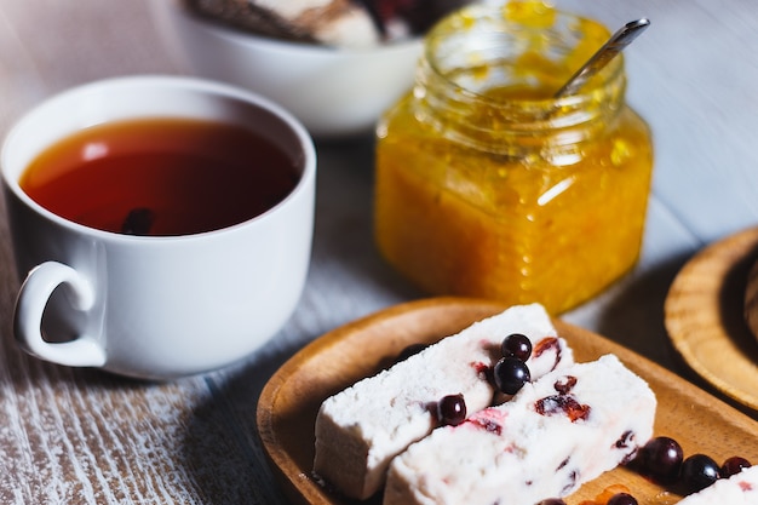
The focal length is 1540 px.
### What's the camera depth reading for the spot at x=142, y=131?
453 millimetres

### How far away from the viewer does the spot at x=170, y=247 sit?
393 millimetres

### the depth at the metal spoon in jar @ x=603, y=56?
438 millimetres

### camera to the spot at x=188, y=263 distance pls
398 millimetres

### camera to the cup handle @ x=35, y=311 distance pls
390 millimetres

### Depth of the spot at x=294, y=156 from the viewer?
441 millimetres

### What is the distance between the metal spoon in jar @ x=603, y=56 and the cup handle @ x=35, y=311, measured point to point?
174 millimetres

